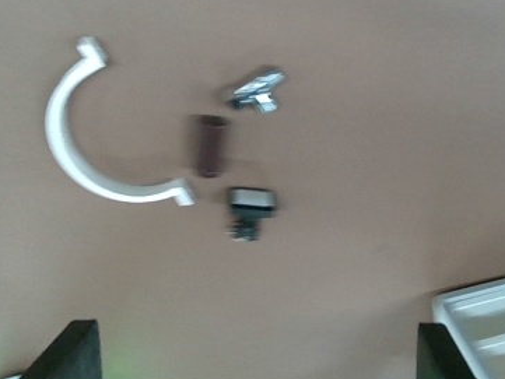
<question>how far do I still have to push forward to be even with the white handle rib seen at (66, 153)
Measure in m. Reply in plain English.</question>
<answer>In the pointing direction, the distance still to close between the jaws and the white handle rib seen at (66, 153) is 0.387 m.</answer>
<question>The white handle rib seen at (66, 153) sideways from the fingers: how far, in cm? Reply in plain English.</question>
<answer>Centering the tool tip on the white handle rib seen at (66, 153) calls for a sideways translation of 22.0 cm to the left.</answer>
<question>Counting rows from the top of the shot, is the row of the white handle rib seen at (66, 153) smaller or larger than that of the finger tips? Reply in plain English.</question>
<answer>The row number is smaller for the white handle rib seen at (66, 153).</answer>
